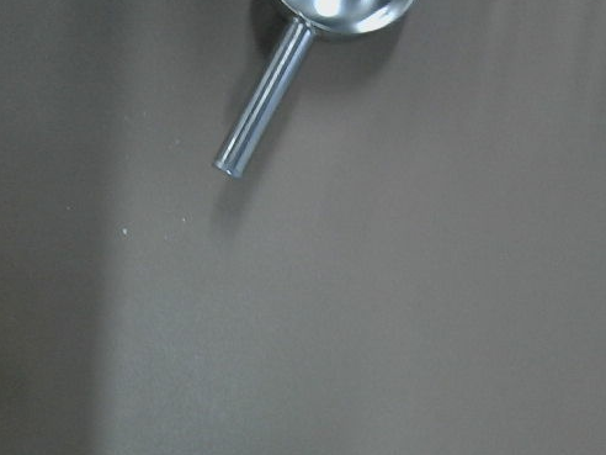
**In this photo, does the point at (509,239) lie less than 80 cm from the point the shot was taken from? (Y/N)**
Y

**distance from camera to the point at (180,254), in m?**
It's roughly 0.371 m from the lens.

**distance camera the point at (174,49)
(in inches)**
Roughly 14.0 in from the viewpoint.

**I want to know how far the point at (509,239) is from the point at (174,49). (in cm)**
Best guess: 25.7 cm.

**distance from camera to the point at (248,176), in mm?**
Maybe 370 mm.

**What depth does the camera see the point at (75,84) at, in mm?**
Roughly 351 mm.

